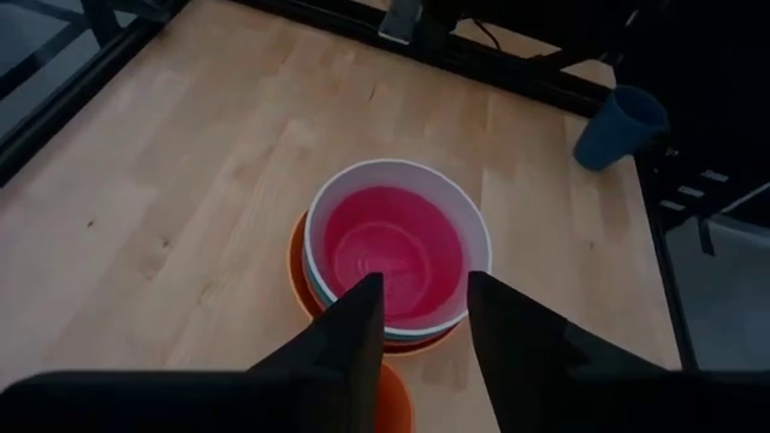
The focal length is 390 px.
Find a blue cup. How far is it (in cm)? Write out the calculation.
Position in the image: (632, 118)
Edges: (602, 107), (632, 152)
Apparent size = √((632 - 602)² + (152 - 107)²) = 54 px
Real size ≈ 7.5 cm
Depth = focal length × real size / apparent size = 390 × 7.5 / 54 = 54.2 cm
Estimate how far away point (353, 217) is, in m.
0.35
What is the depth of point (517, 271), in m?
0.45
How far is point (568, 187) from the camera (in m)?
0.55
